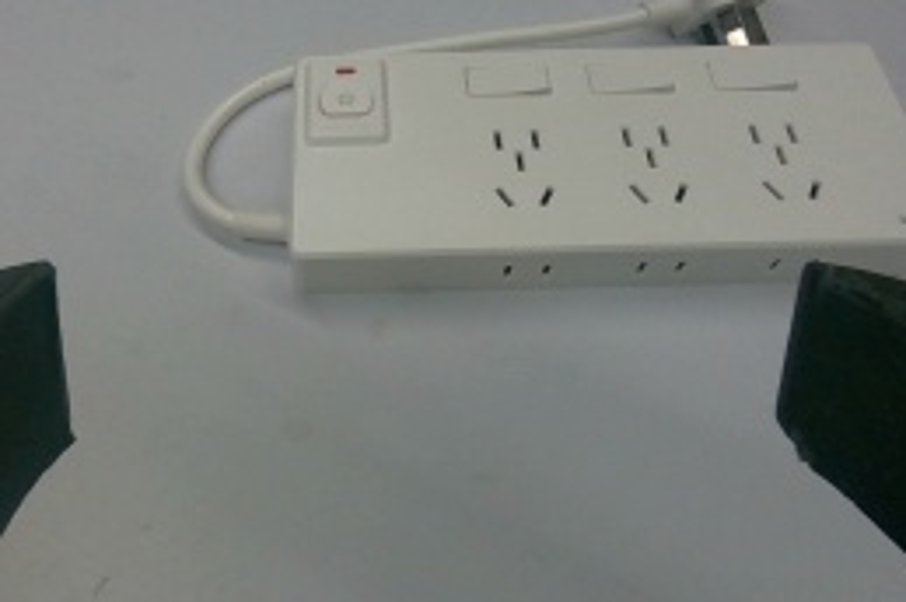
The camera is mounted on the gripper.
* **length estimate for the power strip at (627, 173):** 25.1 centimetres
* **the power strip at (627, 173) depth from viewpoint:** 25.1 centimetres
